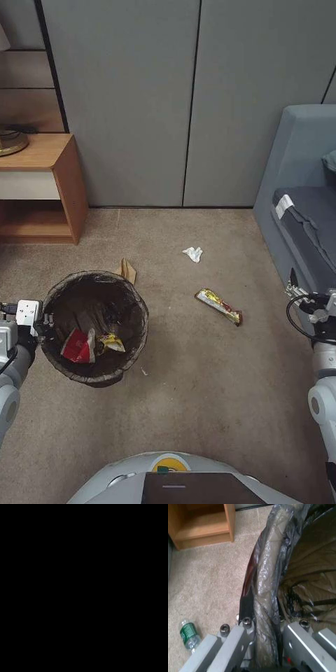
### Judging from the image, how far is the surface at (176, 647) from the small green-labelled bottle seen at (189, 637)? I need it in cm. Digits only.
11.4

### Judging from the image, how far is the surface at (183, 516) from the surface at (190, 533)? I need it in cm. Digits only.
18.6

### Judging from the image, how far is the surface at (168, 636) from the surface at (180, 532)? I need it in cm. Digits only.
53.0

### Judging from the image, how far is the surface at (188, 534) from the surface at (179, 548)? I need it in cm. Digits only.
11.4

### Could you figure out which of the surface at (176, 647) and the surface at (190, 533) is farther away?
surface at (190, 533)

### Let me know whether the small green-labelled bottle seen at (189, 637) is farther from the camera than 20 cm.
Yes.

